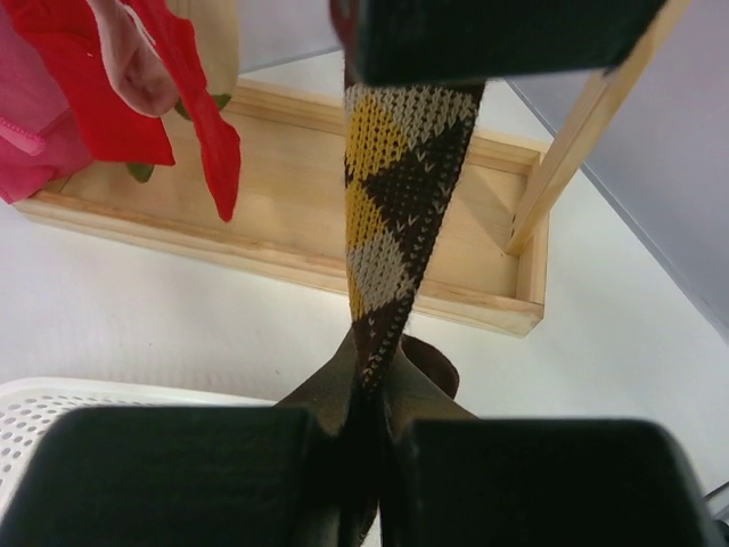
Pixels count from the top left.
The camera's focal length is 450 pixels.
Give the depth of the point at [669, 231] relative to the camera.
Around 56.4 cm.

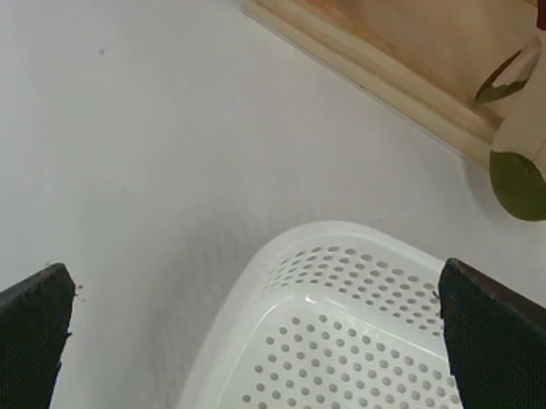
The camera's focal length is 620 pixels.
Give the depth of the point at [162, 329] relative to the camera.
Around 41.9 cm.

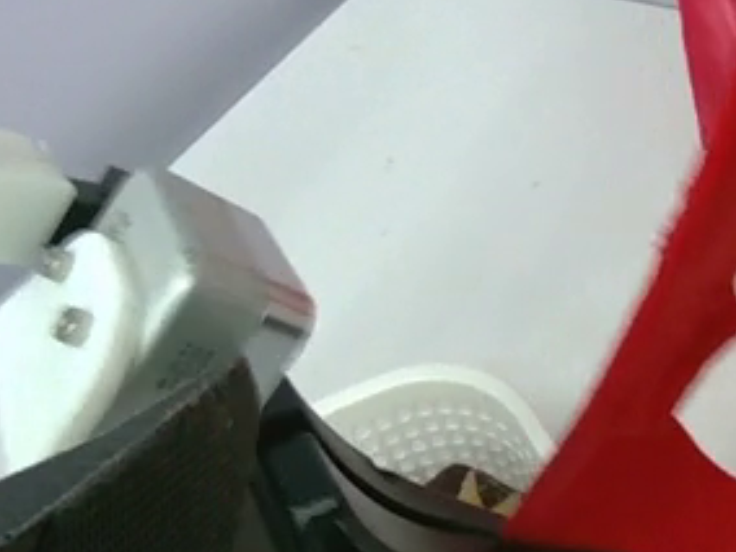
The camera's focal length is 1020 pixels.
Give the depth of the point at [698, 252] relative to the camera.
Around 17.8 cm.

